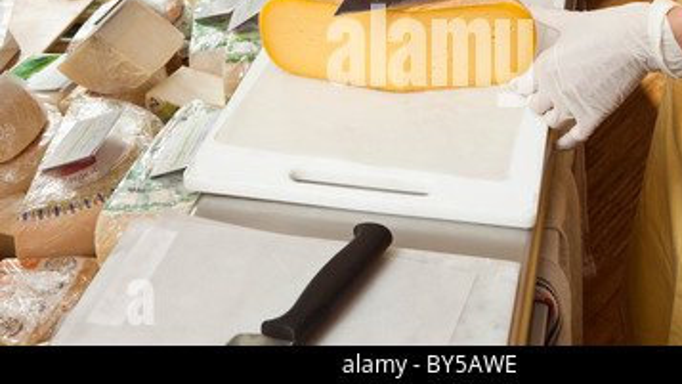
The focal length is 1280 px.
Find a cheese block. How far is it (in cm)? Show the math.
Location: (396, 37)
Edge pixels: (260, 27), (533, 46)
Size in the image = √((533 − 260)² + (46 − 27)²) = 274 px
True size ≈ 29.2 cm
Depth = focal length × true size ÷ size in the image = 1280 × 29.2 ÷ 274 = 136.4 cm
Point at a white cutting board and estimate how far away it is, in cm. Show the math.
Location: (270, 279)
Edge pixels: (90, 287), (514, 298)
Size in the image = √((514 − 90)² + (298 − 287)²) = 424 px
True size ≈ 37.3 cm
Depth = focal length × true size ÷ size in the image = 1280 × 37.3 ÷ 424 = 112.6 cm
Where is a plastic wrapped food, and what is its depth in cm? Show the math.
Location: (81, 184)
Edge pixels: (23, 256), (132, 106)
Size in the image = √((132 − 23)² + (256 − 106)²) = 185 px
True size ≈ 19.9 cm
Depth = focal length × true size ÷ size in the image = 1280 × 19.9 ÷ 185 = 137.7 cm
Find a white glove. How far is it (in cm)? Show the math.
Location: (598, 64)
Edge pixels: (530, 106), (675, 4)
Size in the image = √((675 − 530)² + (106 − 4)²) = 177 px
True size ≈ 18.1 cm
Depth = focal length × true size ÷ size in the image = 1280 × 18.1 ÷ 177 = 130.9 cm
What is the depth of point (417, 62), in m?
1.356
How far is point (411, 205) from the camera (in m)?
1.229
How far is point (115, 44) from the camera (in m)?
1.489
